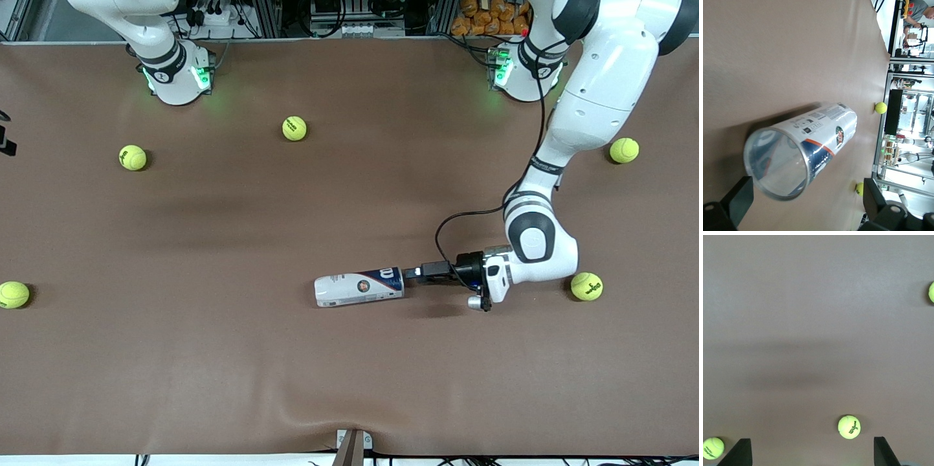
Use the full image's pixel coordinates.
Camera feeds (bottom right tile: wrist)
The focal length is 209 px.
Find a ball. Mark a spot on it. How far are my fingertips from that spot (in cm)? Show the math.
Where the fingertips would meet: pixel (813, 440), depth ~ 16.4 cm
Ball: pixel (849, 427), depth ~ 60.3 cm
Ahead = object depth - fingertip depth = 60.3 - 16.4 = 43.9 cm
Right of the fingertips ~ 7.6 cm
Down from the fingertips ~ 12.1 cm
Distance = sqrt(ahead**2 + right**2 + down**2) = sqrt(43.9**2 + 7.6**2 + 12.1**2) = 46.2 cm
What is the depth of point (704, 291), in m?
0.588
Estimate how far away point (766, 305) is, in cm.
58.7
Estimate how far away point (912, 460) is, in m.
0.685
